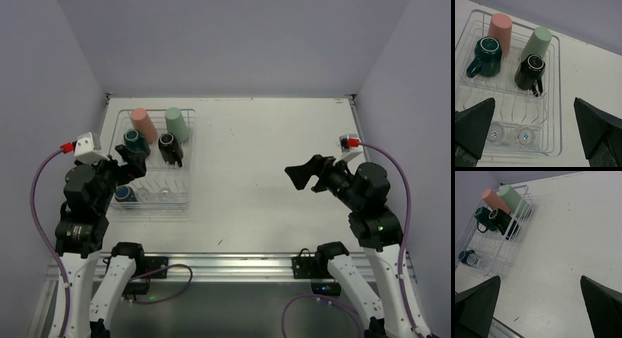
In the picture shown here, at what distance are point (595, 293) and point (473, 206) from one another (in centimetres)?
90.6

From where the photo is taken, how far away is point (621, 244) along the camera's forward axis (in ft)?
1.298

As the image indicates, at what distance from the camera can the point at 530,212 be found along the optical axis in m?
0.655

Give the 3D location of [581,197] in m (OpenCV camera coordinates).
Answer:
(0.169, -0.227, 0.541)

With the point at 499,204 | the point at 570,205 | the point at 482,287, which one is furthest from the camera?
the point at 499,204

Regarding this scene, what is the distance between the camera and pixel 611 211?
1.489 ft

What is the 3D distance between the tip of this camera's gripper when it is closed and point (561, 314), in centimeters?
30.5

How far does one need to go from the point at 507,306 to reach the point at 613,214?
1.606 feet

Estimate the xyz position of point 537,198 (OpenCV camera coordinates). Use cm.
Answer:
(-0.4, -27.5, 67.3)

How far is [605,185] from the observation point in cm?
50.7

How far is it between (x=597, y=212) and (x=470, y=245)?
2.271ft

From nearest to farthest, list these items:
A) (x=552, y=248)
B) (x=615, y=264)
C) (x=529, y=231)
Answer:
(x=615, y=264), (x=552, y=248), (x=529, y=231)

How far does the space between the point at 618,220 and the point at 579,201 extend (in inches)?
6.95

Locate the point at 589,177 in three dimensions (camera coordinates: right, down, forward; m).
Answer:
(0.210, -0.321, 0.564)

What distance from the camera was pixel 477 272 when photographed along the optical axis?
0.672 m

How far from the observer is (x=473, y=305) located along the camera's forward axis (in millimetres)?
91

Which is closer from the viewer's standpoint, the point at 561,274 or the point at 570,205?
the point at 561,274

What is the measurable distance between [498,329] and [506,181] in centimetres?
86.5

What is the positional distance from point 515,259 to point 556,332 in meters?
0.313

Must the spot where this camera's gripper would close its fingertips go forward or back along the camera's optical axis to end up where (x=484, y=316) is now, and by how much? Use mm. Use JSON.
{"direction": "back", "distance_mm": 43}

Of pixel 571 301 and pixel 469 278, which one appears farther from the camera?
pixel 469 278

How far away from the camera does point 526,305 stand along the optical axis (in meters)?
0.470

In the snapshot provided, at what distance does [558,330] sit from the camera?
0.387 metres

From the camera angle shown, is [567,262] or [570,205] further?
[570,205]

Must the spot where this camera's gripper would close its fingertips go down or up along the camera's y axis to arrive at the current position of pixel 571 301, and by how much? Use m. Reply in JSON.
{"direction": "down", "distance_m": 0.121}

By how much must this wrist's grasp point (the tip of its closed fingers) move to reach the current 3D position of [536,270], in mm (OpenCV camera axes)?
(-9, 38, 358)

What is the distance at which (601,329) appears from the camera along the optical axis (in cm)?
9.5
